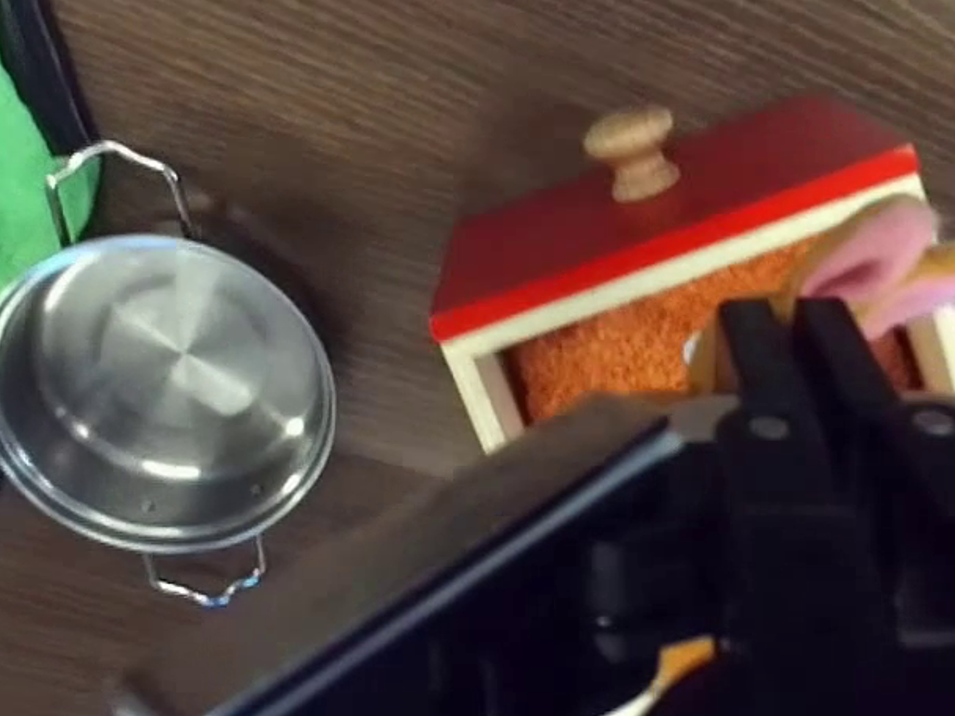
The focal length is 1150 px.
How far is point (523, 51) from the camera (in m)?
0.331
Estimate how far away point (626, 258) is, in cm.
25.0
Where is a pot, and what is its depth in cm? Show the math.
Position in the image: (156, 395)
Edge pixels: (58, 520), (236, 257)
Apparent span = √((236 - 58)² + (520 - 257)²) = 318 px
True span ≈ 9.4 cm
Distance = focal length · true span / apparent span = 1150 · 9.4 / 318 = 34.0 cm
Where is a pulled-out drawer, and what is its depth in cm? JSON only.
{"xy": [683, 217], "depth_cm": 25.6}
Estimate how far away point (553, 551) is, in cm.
10.7
